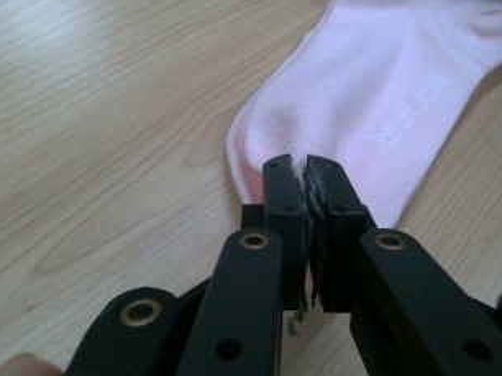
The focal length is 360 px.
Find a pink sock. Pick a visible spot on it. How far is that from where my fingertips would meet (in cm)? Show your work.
Where the fingertips would meet: at (296, 201), depth ~ 11.2 cm
Pink sock: at (360, 102), depth ~ 13.9 cm
Forward = object depth - fingertip depth = 13.9 - 11.2 = 2.7 cm
Right of the fingertips ~ 2.7 cm
Down from the fingertips ~ -3.7 cm
Straight-line distance = sqrt(forward**2 + right**2 + down**2) = sqrt(2.7**2 + 2.7**2 + (-3.7)**2) = 5.3 cm
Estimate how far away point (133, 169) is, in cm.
12.7
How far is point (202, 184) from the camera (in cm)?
12.9
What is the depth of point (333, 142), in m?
0.117
